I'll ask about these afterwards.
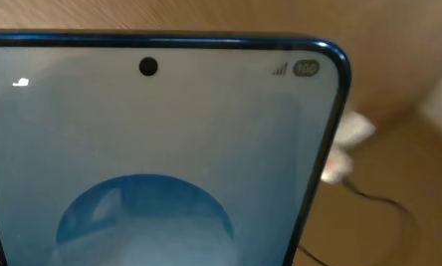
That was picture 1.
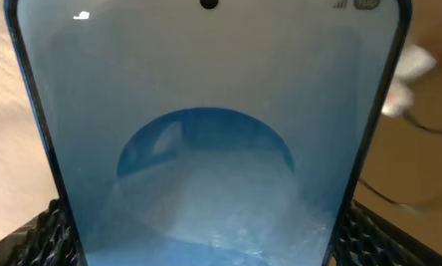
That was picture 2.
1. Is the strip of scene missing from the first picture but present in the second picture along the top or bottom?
Bottom.
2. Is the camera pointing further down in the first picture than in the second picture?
No.
